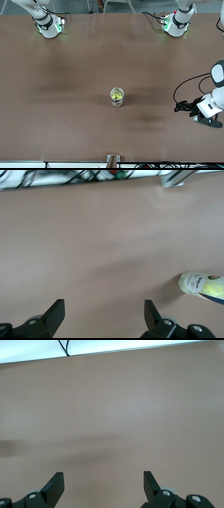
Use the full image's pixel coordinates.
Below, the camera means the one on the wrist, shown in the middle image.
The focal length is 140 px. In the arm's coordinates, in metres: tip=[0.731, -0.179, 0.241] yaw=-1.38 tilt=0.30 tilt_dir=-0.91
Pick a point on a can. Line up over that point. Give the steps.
Can: pixel (202, 286)
Going straight down, the gripper lands at: (87, 280)
Offset right in the image ≈ 0.316 m
Offset up in the image ≈ -0.022 m
Image right, in the arm's axes = (cos(yaw), sin(yaw)) = (cos(-1.38), sin(-1.38)) = (0.190, -0.982)
Image up, in the arm's axes = (-sin(yaw), cos(yaw)) = (0.982, 0.190)
Move = offset right · image right + offset up · image up = 0.316 · (0.190, -0.982) + (-0.022) · (0.982, 0.190) = (0.038, -0.314) m
Goal = tip + move = (0.731, -0.179) + (0.038, -0.314) = (0.769, -0.493) m
Length of the move = √(0.038² + (-0.314)²) = 0.316 m
Already lined up (within 0.02 m)? 0.316 ≥ 0.02, so no
